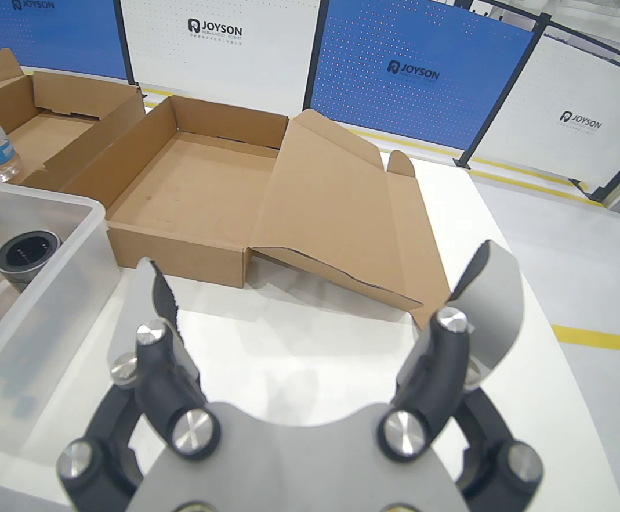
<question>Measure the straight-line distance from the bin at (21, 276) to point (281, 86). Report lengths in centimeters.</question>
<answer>241.2</answer>
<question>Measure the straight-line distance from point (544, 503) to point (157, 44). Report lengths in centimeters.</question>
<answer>291.0</answer>
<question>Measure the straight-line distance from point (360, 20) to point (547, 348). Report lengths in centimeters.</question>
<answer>226.3</answer>
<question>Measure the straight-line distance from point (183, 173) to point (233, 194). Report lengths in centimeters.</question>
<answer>9.2</answer>
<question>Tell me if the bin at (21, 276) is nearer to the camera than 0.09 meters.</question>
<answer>Nope</answer>
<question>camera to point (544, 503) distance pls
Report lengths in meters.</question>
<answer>0.230</answer>
